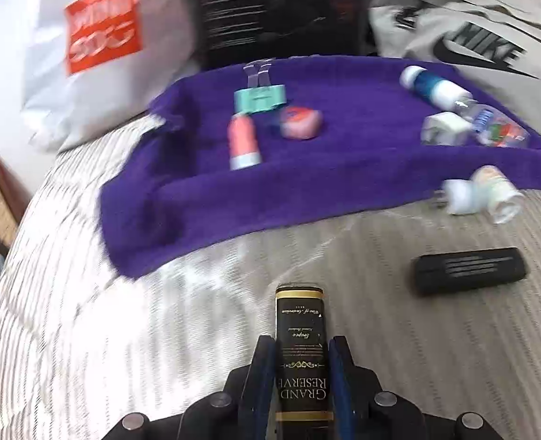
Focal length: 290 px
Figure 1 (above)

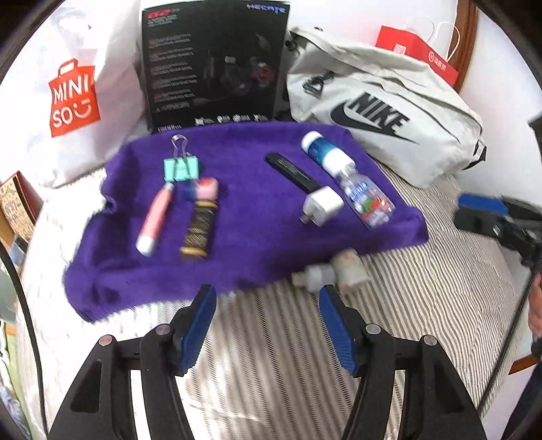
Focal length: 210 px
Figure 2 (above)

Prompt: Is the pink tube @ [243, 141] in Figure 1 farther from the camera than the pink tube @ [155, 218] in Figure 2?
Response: yes

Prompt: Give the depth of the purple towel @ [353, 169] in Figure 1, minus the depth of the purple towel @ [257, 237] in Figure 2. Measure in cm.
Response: -4.4 cm

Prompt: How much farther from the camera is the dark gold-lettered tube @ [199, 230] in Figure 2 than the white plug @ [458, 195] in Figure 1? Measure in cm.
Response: 3.0 cm

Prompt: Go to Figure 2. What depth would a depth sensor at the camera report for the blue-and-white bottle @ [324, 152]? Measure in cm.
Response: 24.7 cm

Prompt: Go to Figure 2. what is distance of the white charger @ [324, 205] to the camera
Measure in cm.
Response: 19.5 cm

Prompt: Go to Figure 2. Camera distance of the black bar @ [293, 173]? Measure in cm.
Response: 24.0 cm

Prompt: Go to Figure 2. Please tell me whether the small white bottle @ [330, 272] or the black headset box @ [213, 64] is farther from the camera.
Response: the black headset box

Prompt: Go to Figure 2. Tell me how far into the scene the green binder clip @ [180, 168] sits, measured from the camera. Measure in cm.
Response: 22.3 cm

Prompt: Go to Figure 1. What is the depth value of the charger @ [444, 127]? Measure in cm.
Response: 19.0 cm

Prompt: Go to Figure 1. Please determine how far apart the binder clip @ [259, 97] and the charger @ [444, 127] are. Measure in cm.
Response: 16.5 cm

